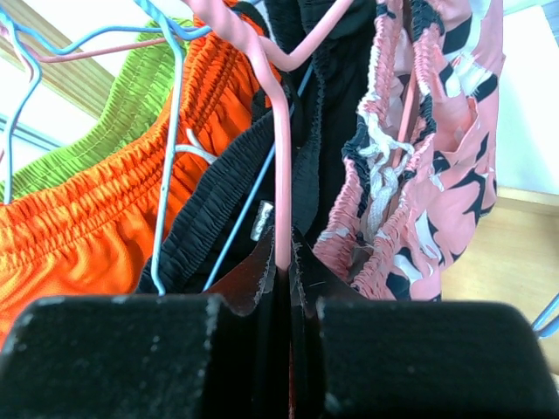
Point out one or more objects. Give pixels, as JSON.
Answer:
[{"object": "pink hanger", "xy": [281, 175]}]

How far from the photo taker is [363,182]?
155 mm

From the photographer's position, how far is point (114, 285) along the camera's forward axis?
288 mm

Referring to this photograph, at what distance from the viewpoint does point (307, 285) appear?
9.5 cm

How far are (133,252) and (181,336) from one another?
0.935ft

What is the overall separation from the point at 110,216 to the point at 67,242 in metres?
0.036

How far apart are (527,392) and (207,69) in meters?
0.340

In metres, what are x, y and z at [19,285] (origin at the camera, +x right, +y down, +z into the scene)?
(-0.186, 0.045, 0.246)

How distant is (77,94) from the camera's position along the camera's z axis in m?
0.329

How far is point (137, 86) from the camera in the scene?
32.9 centimetres

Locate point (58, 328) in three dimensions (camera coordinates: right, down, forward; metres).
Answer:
(-0.023, 0.011, 0.036)

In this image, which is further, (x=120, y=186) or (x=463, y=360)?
(x=120, y=186)

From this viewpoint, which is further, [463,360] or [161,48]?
[161,48]

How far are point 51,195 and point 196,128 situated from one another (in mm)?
133

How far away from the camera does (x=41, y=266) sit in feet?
0.819

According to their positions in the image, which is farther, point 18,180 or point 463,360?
point 18,180

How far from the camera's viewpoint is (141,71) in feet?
1.068

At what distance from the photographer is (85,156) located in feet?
1.007
